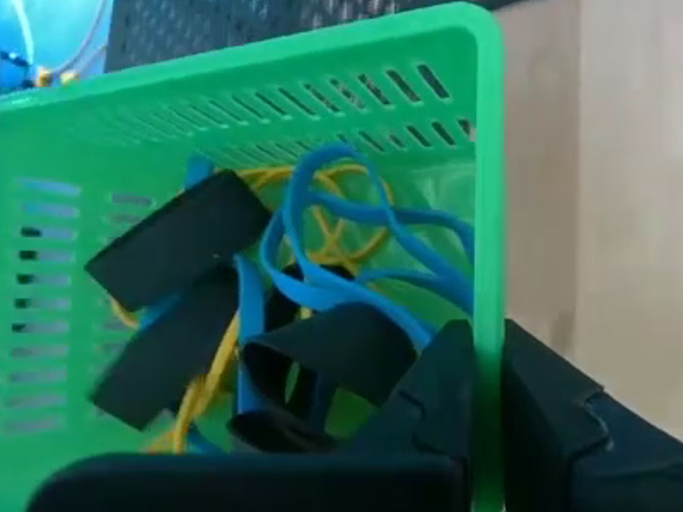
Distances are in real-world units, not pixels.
Going straight from the spot at <490, 221> to the spot at <11, 202> covers 168 mm.
The segment joining the spot at <557, 333> and the spot at <572, 430> has a length of 257 mm.
Of the spot at <572, 430> and the spot at <490, 221>, the one nearer the lens is the spot at <572, 430>.
The range from the camera to the spot at <52, 156> is 202 mm.
From the spot at <241, 168> to the spot at <52, 156> it is 62 mm.
Relative to the camera, the spot at <557, 333> is deeper than the spot at <11, 202> by 101 mm.
